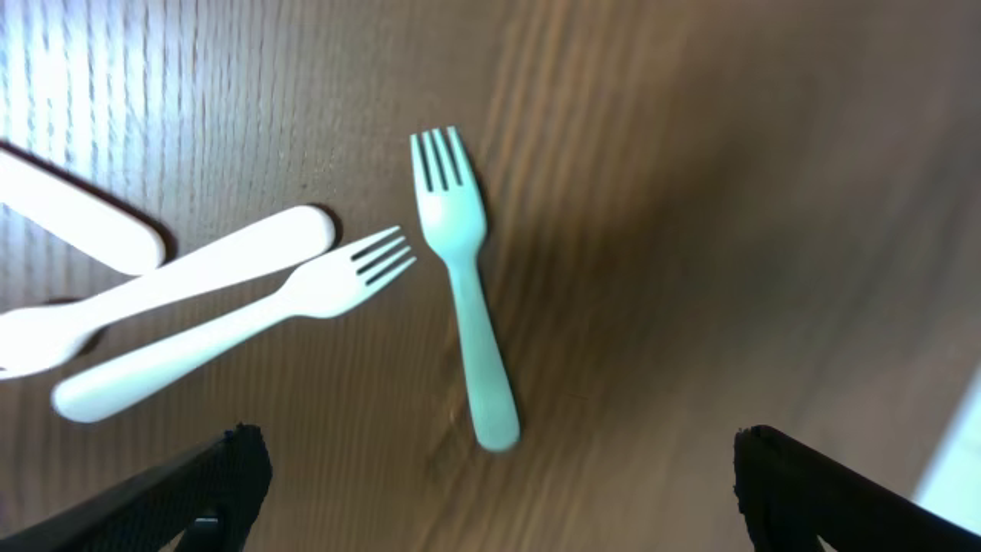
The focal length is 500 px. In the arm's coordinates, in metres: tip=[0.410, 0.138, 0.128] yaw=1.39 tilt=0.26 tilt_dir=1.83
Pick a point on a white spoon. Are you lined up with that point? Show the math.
White spoon: pixel (100, 229)
Where the gripper would land: (420, 249)
Error right in the picture ≈ -0.123 m
Error up in the picture ≈ 0.015 m
Picture right, in the arm's axes = (cos(yaw), sin(yaw)) = (cos(1.39), sin(1.39)) = (0.180, 0.984)
Picture up, in the arm's axes = (-sin(yaw), cos(yaw)) = (-0.984, 0.180)
Move = error right × picture right + error up × picture up = -0.123 × (0.180, 0.984) + 0.015 × (-0.984, 0.180) = (-0.037, -0.118) m
Goal = tip + move = (0.410, 0.138) + (-0.037, -0.118) = (0.373, 0.020) m
Length of the move = √((-0.037)² + (-0.118)²) = 0.124 m
Lined up (within 0.02 m)? 0.124 ≥ 0.02, so no
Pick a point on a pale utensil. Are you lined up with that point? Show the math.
Pale utensil: pixel (448, 193)
Where the gripper would land: (420, 249)
Error right in the picture ≈ 0.013 m
Error up in the picture ≈ 0.026 m
Picture right, in the arm's axes = (cos(yaw), sin(yaw)) = (cos(1.39), sin(1.39)) = (0.180, 0.984)
Picture up, in the arm's axes = (-sin(yaw), cos(yaw)) = (-0.984, 0.180)
Move = error right × picture right + error up × picture up = 0.013 × (0.180, 0.984) + 0.026 × (-0.984, 0.180) = (-0.023, 0.017) m
Goal = tip + move = (0.410, 0.138) + (-0.023, 0.017) = (0.387, 0.155) m
Length of the move = √((-0.023)² + 0.017²) = 0.029 m
Lined up (within 0.02 m)? 0.029 ≥ 0.02, so no
